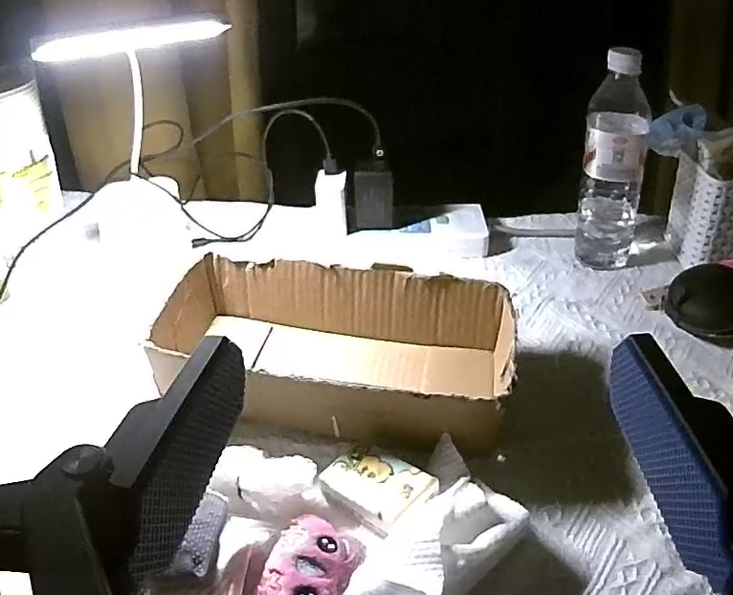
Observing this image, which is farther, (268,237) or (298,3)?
(298,3)

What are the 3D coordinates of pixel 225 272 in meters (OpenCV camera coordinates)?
(-0.123, -0.019, 0.506)

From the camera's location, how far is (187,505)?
3.77 inches

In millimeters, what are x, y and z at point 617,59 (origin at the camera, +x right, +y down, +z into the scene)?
(226, -209, 463)

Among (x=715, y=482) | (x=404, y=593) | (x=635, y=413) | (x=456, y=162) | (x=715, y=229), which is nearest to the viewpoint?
(x=715, y=482)

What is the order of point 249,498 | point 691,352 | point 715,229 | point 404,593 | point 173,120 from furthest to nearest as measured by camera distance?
point 173,120, point 715,229, point 691,352, point 249,498, point 404,593

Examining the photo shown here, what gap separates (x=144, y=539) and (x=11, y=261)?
55.3 cm

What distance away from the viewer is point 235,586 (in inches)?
11.93

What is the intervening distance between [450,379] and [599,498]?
6.09 inches

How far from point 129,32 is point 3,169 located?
8.63 inches

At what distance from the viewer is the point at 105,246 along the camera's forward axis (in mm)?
592

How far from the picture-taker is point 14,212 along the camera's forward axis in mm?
507

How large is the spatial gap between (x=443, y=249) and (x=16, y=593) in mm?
500

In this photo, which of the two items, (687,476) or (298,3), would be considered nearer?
(687,476)

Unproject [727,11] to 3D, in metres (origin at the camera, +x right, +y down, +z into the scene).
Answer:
(0.659, -0.499, 0.830)

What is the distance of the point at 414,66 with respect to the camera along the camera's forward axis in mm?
835

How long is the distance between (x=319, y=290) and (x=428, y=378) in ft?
0.381

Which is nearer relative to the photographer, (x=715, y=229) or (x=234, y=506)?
(x=234, y=506)

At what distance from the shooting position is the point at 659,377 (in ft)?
0.325

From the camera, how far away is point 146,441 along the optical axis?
0.295 ft

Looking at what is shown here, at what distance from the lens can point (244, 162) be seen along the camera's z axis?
2.627 ft

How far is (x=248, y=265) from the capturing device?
0.499 meters

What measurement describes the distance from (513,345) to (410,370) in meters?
0.103
